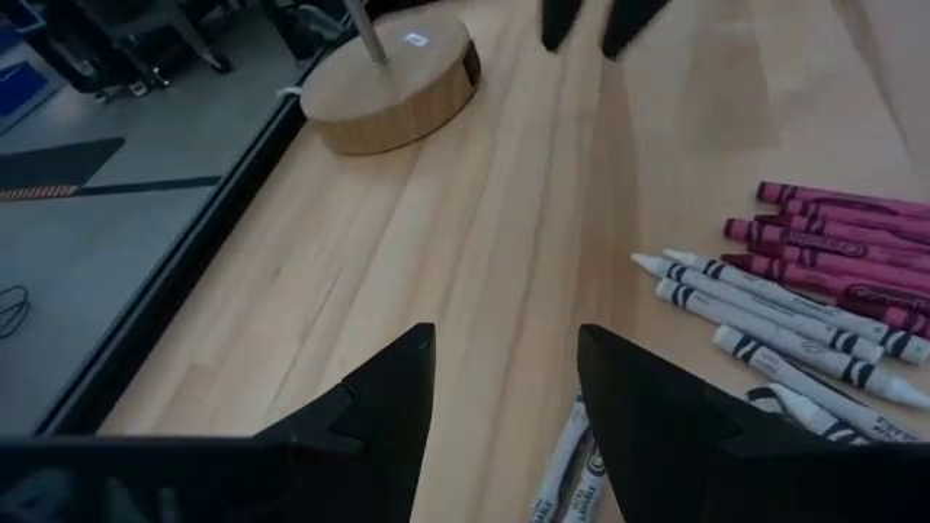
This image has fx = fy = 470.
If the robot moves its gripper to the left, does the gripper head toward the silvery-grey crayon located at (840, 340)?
no
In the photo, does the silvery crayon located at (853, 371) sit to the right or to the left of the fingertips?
right
